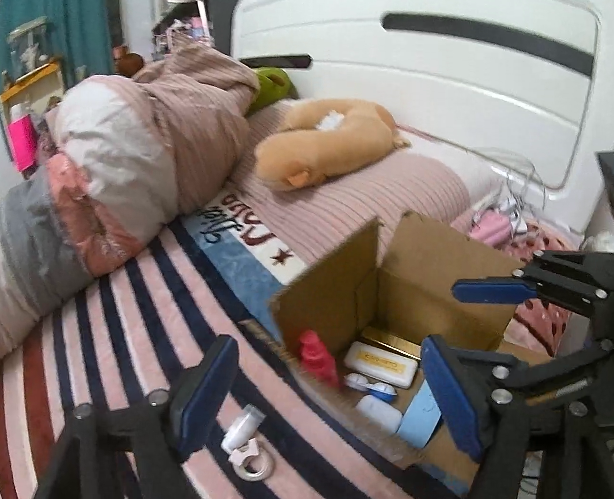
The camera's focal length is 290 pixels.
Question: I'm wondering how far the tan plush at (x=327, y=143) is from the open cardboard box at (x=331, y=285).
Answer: 329 mm.

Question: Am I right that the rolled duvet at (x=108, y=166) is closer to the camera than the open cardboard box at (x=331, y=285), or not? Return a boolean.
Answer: False

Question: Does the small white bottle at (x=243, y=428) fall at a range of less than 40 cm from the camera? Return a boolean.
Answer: True

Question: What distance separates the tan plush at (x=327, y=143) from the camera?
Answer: 497 mm.

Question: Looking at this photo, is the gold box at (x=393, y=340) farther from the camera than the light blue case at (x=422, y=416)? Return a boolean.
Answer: True

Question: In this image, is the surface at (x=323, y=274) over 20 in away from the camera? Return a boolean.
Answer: False

